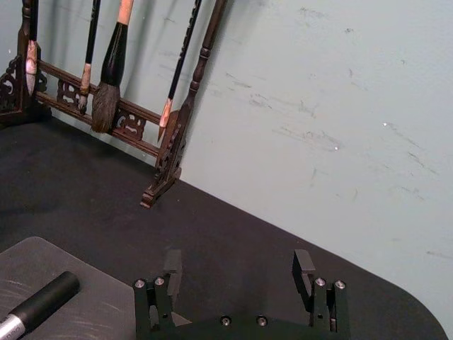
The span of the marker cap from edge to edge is 0.02 meters.
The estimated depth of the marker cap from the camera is 0.21 meters.
